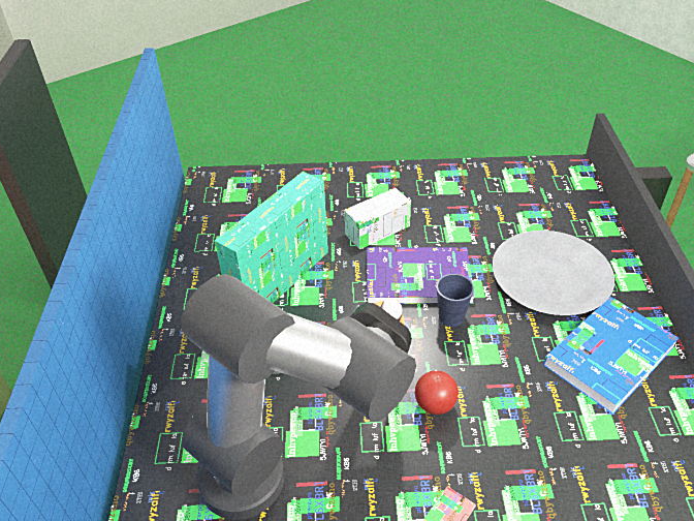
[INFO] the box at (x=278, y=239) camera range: 1.32 meters.
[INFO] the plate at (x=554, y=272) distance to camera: 1.44 meters.
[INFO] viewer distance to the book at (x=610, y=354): 1.25 meters.
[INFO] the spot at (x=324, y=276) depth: 1.45 meters.
